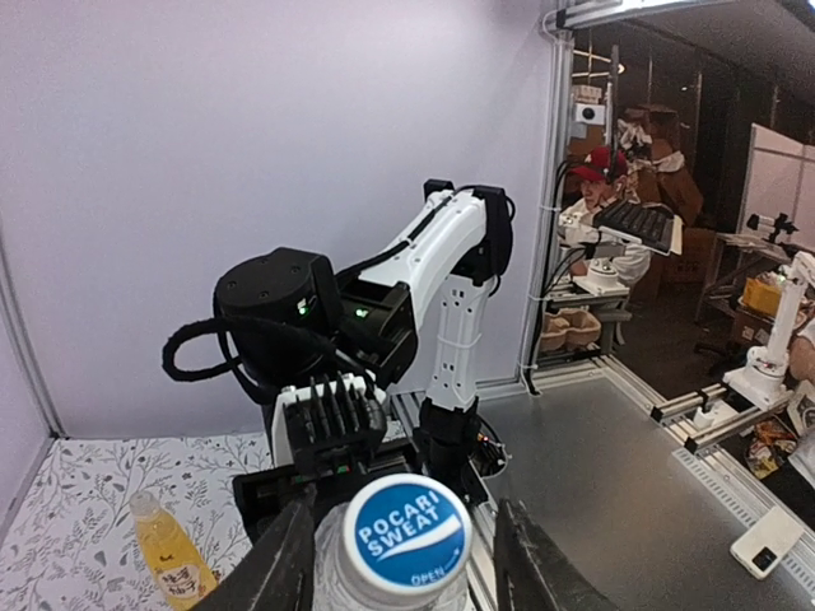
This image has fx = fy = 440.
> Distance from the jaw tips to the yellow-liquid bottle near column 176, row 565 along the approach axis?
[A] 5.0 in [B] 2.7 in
[A]
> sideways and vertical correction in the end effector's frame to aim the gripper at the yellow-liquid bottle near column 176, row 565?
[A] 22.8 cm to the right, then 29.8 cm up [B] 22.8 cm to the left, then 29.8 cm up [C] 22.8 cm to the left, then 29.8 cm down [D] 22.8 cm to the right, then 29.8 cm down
[C]
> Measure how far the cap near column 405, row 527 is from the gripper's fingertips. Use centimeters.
1.1 cm.
